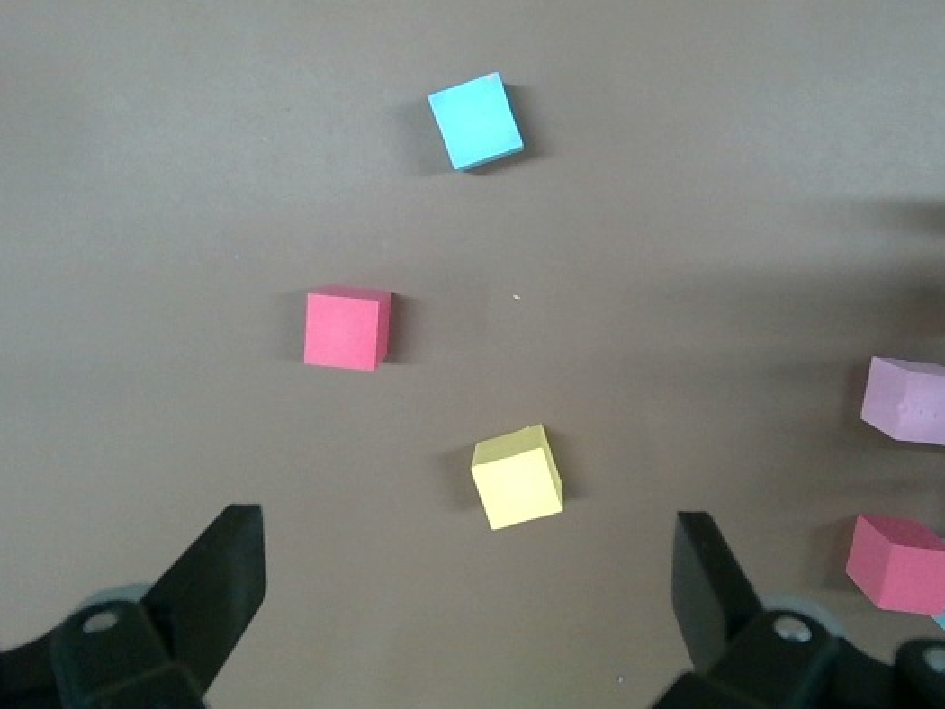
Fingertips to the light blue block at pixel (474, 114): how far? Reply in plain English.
Something like 43.2 cm.
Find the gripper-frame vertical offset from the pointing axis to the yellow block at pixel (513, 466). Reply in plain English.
It's 12.6 cm down.
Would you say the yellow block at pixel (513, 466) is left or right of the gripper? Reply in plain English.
The yellow block at pixel (513, 466)? right.
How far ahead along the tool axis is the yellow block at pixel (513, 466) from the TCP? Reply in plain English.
It's 40.8 cm.
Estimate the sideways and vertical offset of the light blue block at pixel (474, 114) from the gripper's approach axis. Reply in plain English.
Shift 2.1 cm left and 16.2 cm up.
